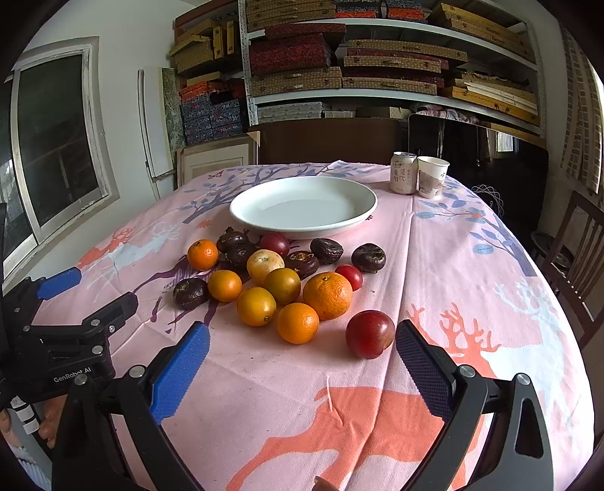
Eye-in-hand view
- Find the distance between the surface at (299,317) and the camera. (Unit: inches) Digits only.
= 7.3
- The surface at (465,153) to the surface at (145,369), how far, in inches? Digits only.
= 53.6
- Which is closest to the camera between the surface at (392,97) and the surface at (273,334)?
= surface at (273,334)
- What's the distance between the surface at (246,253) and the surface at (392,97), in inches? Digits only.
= 48.0
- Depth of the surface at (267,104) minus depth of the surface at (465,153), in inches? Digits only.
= 11.2
